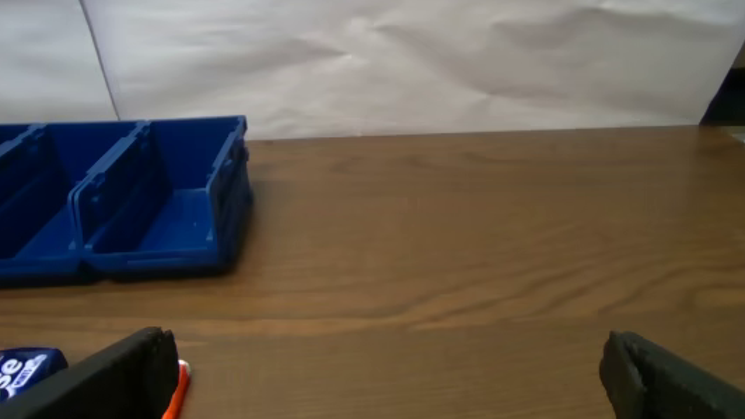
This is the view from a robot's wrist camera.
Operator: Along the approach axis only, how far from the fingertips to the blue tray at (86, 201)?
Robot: 214 mm
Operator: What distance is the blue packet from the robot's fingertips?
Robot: 278 mm
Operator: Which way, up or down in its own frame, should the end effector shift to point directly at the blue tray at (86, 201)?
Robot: down
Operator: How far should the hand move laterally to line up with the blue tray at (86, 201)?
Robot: 230 mm to the left
